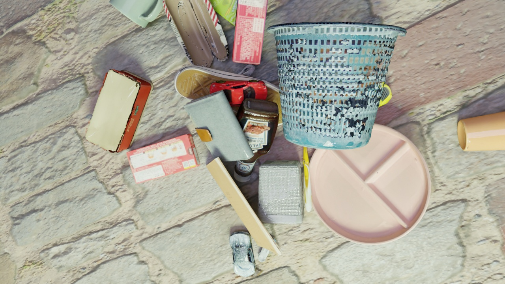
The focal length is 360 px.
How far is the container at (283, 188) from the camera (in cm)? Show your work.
Endpoints: (280, 160), (280, 223)
Physical span ≈ 12.7 cm
Apparent span = 223 − 160 = 63 px
Distance from the camera = focal length × physical span ÷ apparent span = 360 × 12.7 ÷ 63 = 72.6 cm
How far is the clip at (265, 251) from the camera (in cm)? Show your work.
Endpoints: (273, 237), (259, 261)
Physical span ≈ 6.1 cm
Apparent span = √((273 − 259)² + (261 − 237)²) = 28 px
Distance from the camera = focal length × physical span ÷ apparent span = 360 × 6.1 ÷ 28 = 78.4 cm
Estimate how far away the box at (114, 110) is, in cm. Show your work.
Endpoints: (132, 73), (103, 149)
Physical span ≈ 17.4 cm
Apparent span = √((132 − 103)² + (149 − 73)²) = 81 px
Distance from the camera = focal length × physical span ÷ apparent span = 360 × 17.4 ÷ 81 = 77.3 cm
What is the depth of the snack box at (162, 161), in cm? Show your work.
Endpoints: (131, 169), (196, 149)
Physical span ≈ 15.0 cm
Apparent span = √((196 − 131)² + (169 − 149)²) = 68 px
Distance from the camera = focal length × physical span ÷ apparent span = 360 × 15.0 ÷ 68 = 79.4 cm
